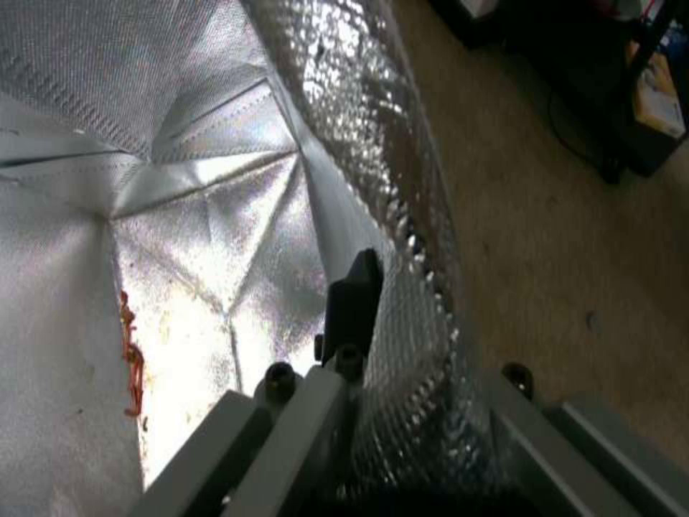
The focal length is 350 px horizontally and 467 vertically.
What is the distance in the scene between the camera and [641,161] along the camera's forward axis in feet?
2.114

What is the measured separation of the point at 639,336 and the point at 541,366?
21.0 cm

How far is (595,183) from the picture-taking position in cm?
70.1

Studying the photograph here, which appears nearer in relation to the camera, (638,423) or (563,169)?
(638,423)

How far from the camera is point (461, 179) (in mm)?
643

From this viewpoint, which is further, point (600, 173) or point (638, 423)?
point (600, 173)

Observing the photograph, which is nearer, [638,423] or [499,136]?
[638,423]

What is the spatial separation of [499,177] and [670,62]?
1.528 feet

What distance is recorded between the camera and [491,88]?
75.6cm

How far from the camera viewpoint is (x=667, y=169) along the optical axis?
2.474ft

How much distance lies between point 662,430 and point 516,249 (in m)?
0.287

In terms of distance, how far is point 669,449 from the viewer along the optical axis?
51.3 centimetres

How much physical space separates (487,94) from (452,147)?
16.4cm

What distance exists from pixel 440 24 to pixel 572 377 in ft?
2.054

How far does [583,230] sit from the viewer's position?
0.651 m

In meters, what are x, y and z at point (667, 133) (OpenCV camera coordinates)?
(0.622, -0.184, 0.666)

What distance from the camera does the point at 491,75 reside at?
0.771 metres

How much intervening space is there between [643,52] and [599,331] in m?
0.406

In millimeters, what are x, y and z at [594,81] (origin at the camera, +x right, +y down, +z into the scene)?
(510, -274, 704)

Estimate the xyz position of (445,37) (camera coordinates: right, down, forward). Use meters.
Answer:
(0.229, -0.382, 0.792)

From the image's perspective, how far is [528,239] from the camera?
619mm
